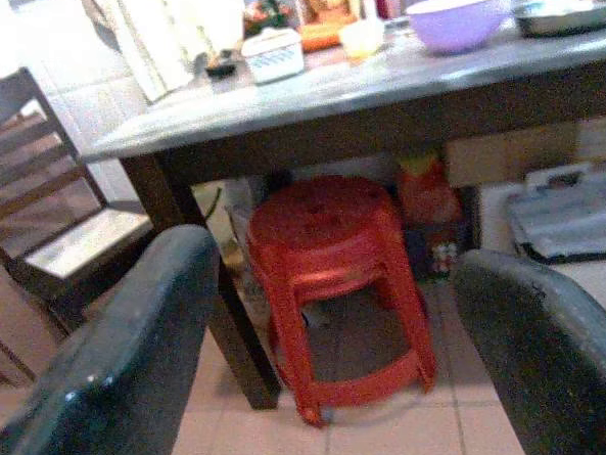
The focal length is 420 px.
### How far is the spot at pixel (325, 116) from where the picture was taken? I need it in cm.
55.0 cm

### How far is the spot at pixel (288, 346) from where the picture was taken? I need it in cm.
81.8 cm

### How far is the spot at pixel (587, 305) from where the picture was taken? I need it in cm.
6.6 cm

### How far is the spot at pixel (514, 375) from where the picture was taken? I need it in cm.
7.8 cm

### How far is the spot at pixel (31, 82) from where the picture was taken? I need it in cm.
111.6 cm

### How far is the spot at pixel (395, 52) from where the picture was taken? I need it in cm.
65.7 cm

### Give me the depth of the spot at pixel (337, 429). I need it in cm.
91.1 cm

